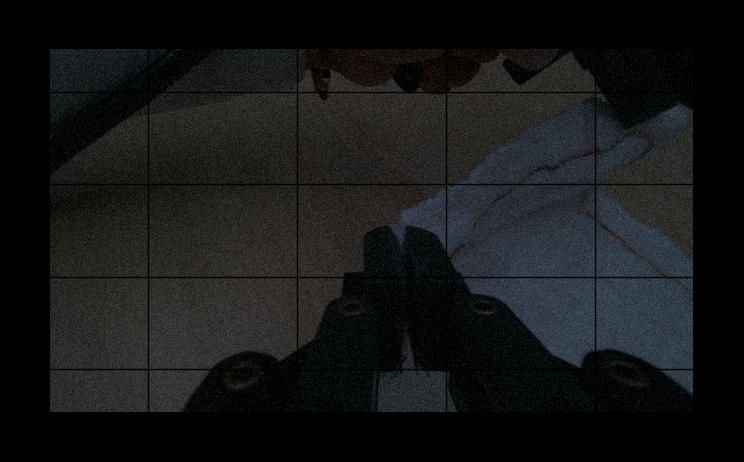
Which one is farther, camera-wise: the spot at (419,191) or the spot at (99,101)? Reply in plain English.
I think the spot at (419,191).
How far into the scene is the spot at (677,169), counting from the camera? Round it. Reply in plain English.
Somewhere near 0.29 m.
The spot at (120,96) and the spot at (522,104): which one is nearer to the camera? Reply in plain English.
The nearer one is the spot at (120,96).
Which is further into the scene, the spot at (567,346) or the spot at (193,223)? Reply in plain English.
The spot at (193,223) is the farther one.
